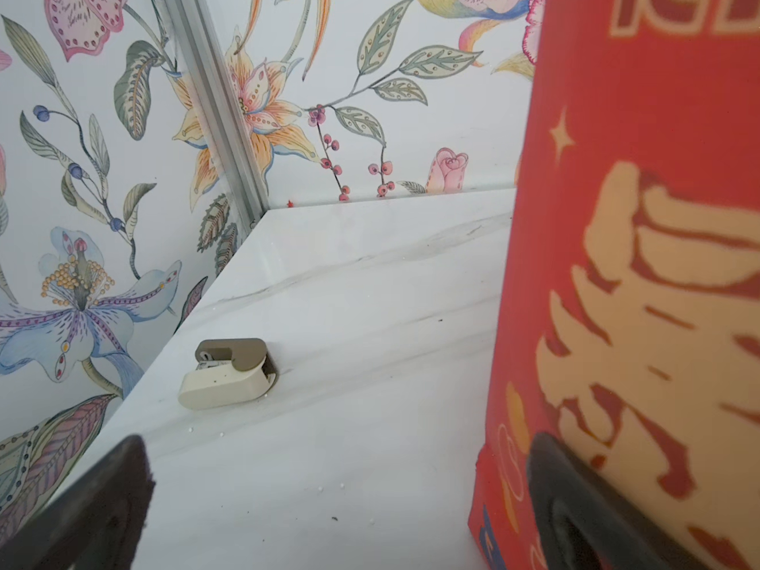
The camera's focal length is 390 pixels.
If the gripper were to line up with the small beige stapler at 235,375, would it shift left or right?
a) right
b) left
b
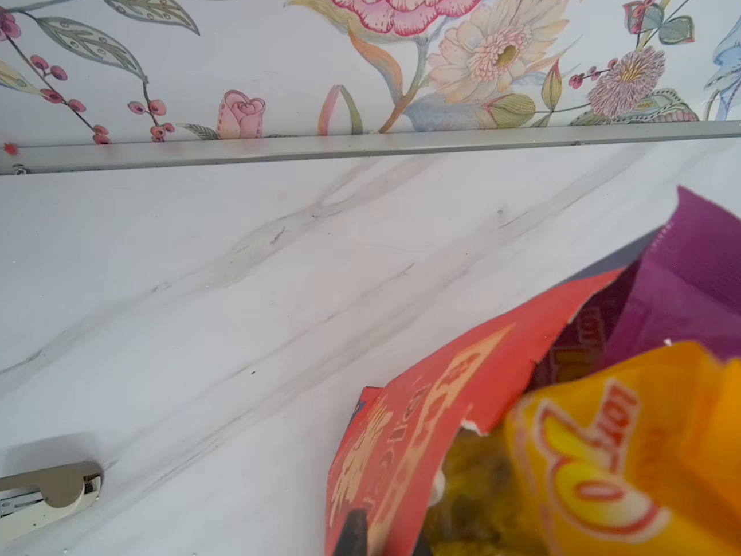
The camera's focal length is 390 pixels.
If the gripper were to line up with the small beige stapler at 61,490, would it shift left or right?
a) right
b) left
b
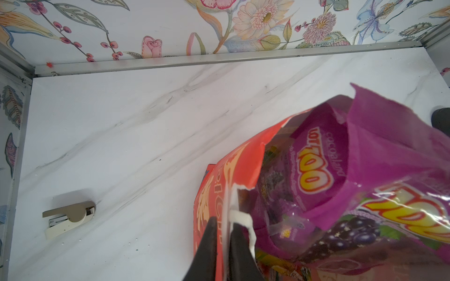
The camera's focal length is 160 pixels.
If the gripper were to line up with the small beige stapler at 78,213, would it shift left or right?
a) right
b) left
b
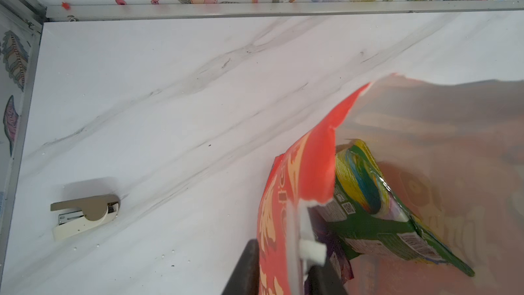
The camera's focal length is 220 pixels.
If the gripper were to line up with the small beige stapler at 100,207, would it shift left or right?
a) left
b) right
a
